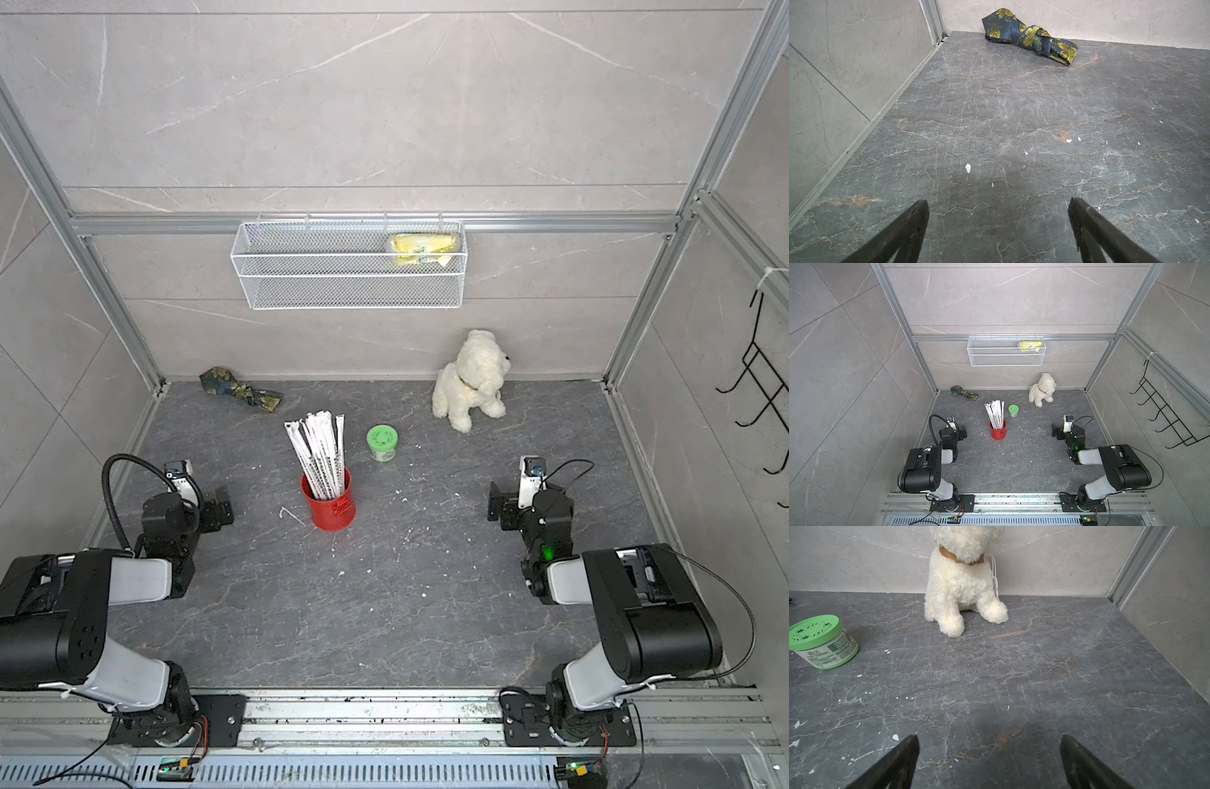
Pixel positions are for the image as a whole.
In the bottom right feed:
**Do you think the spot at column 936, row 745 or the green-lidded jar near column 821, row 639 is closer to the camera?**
Closer: the spot at column 936, row 745

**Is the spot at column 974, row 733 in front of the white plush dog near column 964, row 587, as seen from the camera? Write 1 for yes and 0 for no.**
1

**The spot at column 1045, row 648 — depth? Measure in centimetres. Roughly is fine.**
That's 26 cm.

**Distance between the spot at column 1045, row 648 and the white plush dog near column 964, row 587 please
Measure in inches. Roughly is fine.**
About 7 in apart.

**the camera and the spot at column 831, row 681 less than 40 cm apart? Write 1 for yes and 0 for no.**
1

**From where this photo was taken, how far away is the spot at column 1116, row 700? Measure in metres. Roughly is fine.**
About 0.19 m from the camera.

